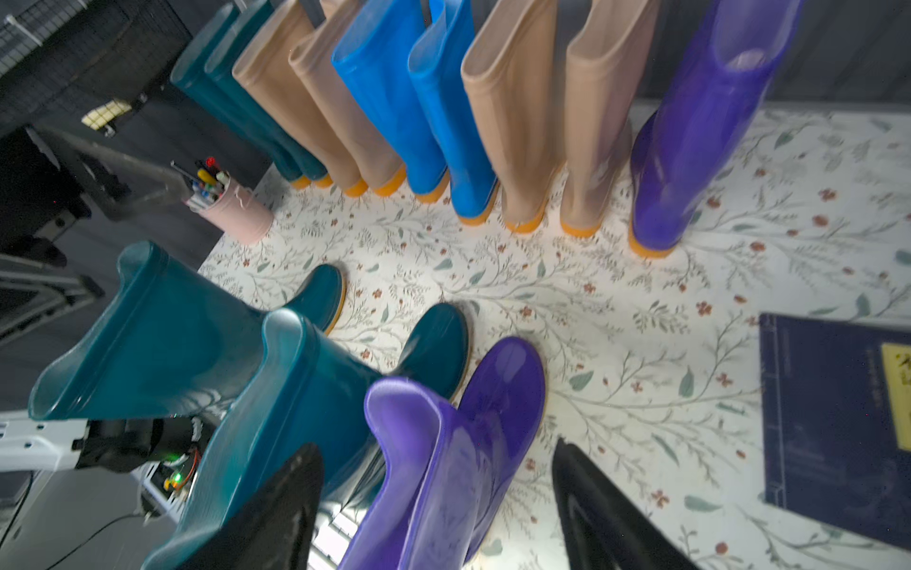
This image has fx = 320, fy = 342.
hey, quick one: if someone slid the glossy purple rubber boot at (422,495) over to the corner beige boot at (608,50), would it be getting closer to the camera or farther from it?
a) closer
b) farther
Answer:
b
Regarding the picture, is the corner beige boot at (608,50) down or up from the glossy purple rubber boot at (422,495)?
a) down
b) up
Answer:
b
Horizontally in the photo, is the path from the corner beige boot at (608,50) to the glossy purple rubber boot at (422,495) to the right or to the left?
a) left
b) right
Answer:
a
